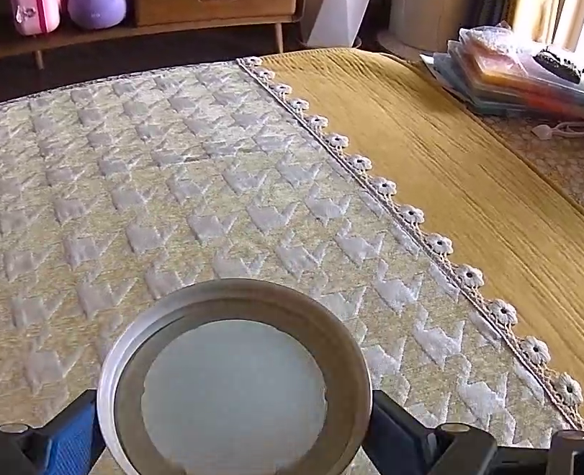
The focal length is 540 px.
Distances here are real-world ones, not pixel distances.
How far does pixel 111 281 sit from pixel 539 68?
1.665 ft

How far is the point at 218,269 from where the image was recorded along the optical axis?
1.112ft

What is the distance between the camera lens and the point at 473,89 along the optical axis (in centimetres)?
54.9

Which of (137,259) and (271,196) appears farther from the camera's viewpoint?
(271,196)

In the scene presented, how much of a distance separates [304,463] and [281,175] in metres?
0.310

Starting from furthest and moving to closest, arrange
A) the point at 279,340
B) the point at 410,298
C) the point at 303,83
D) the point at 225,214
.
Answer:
the point at 303,83 → the point at 225,214 → the point at 410,298 → the point at 279,340

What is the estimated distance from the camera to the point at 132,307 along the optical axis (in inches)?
12.14

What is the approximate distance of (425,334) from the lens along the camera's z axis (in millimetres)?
316

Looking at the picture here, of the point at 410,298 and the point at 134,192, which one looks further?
the point at 134,192

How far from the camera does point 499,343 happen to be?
31.7cm

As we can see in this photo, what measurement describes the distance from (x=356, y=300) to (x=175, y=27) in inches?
53.81

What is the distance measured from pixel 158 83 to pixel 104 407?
45.0cm

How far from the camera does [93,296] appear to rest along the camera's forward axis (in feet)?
1.022

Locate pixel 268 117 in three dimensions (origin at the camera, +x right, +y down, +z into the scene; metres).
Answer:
(-0.020, -0.109, 0.485)

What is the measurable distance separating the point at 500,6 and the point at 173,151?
4.973 ft

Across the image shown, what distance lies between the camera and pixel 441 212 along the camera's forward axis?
409mm

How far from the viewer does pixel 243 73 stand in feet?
1.800

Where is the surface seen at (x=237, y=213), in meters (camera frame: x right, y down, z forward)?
(-0.038, -0.017, 0.381)

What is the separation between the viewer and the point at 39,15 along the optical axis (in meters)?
1.332

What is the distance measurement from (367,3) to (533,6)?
57.8cm

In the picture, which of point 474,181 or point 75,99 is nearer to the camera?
point 474,181

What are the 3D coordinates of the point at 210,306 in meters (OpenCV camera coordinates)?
(-0.023, 0.020, 0.152)

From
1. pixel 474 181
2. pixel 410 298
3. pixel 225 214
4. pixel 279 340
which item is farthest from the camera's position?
pixel 474 181
